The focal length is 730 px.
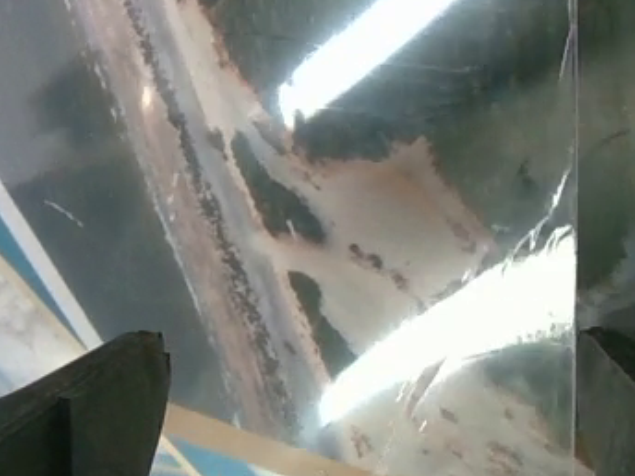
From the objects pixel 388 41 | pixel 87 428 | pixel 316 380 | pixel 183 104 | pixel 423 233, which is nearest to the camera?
pixel 87 428

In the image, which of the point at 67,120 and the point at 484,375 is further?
the point at 67,120

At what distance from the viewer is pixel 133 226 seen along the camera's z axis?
24.7 centimetres

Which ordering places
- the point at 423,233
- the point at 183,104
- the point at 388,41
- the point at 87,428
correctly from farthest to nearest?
the point at 183,104 → the point at 423,233 → the point at 388,41 → the point at 87,428

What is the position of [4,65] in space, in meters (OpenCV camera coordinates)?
(-0.099, -0.055, 0.242)

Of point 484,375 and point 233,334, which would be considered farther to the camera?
point 233,334

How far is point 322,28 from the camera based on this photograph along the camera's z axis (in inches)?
5.72

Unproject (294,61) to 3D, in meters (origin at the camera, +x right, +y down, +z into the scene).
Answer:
(-0.005, -0.037, 0.156)

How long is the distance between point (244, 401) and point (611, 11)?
21.2 cm

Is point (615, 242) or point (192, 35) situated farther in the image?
point (192, 35)

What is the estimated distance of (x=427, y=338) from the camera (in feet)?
0.60

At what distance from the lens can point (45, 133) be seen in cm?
25.2

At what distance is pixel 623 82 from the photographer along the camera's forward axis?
111 mm

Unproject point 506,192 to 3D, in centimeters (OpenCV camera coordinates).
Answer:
(3.7, -0.9, 13.8)

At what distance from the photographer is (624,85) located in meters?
0.11

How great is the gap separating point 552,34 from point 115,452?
99 millimetres

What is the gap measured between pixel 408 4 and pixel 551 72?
0.03 m

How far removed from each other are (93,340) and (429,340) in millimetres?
209

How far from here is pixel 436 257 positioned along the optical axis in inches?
6.36

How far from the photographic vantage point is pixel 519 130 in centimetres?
12.9

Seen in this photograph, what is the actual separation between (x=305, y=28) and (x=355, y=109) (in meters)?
0.02

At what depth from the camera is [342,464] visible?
0.863ft

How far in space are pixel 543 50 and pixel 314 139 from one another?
0.203 ft
